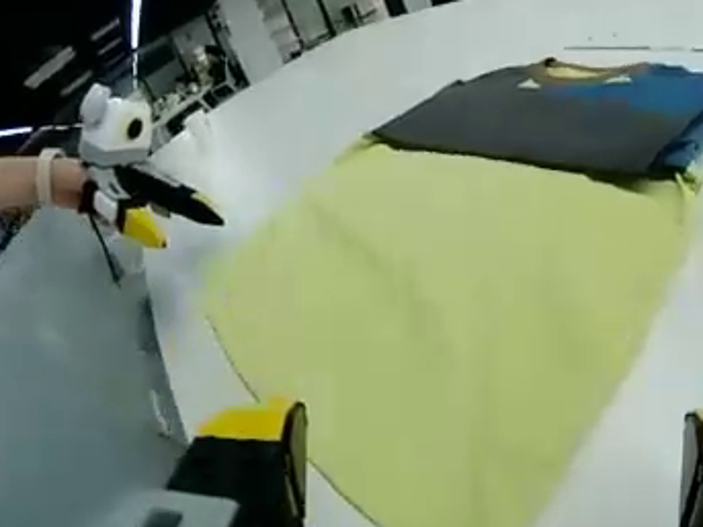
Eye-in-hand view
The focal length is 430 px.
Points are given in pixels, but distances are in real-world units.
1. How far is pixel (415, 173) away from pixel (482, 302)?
17.1 cm
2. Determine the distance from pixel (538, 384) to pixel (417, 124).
32.5 cm
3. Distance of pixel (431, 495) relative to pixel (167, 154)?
133.2 cm
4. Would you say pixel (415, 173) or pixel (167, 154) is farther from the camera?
pixel (167, 154)
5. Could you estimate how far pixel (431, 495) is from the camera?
14.9 cm
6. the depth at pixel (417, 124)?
42.1 cm
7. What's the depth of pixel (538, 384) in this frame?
15.9 cm
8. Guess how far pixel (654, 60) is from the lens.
32.3 cm
